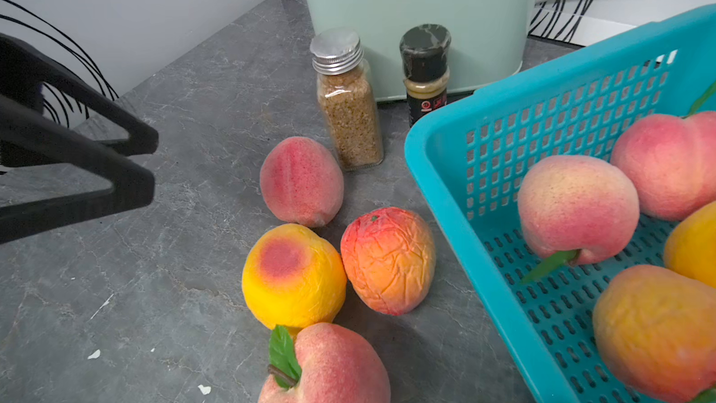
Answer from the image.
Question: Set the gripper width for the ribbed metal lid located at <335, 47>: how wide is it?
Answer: approx. 3.9cm

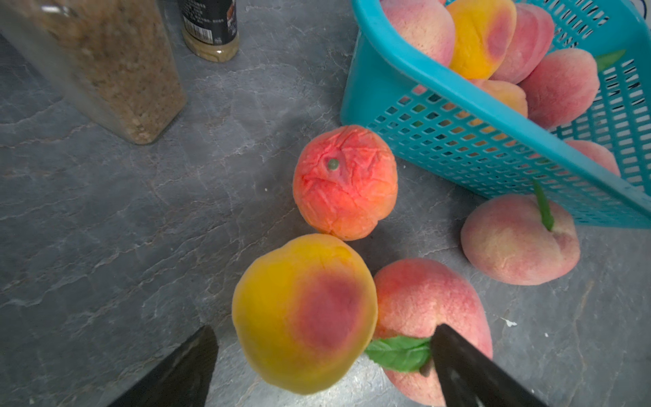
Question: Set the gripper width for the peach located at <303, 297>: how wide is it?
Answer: approx. 6.8cm

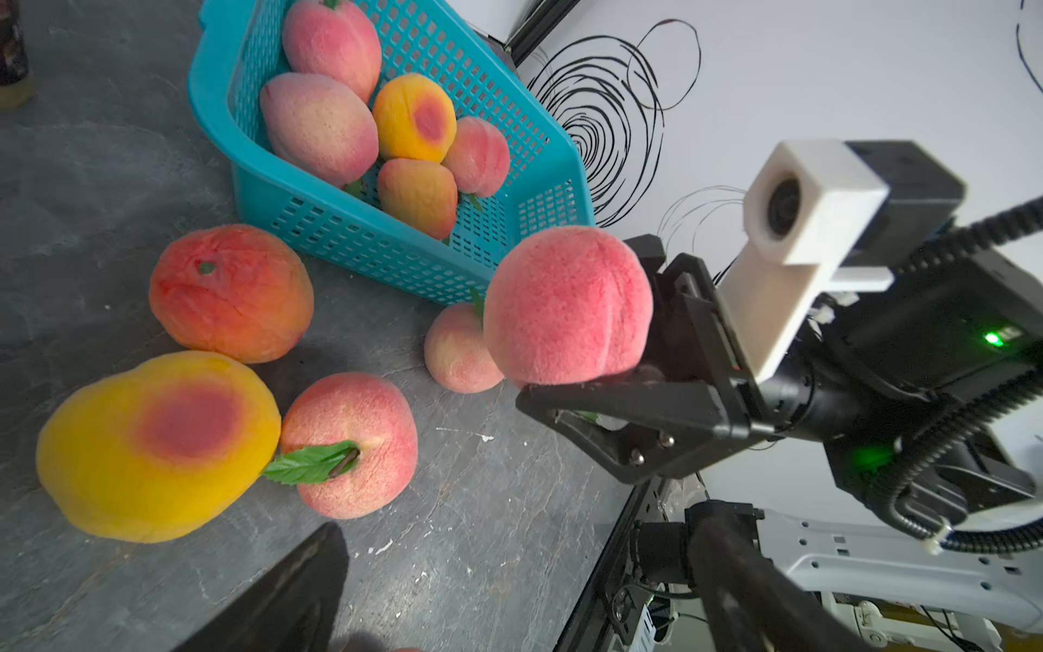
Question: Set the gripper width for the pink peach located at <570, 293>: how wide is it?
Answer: approx. 6.6cm

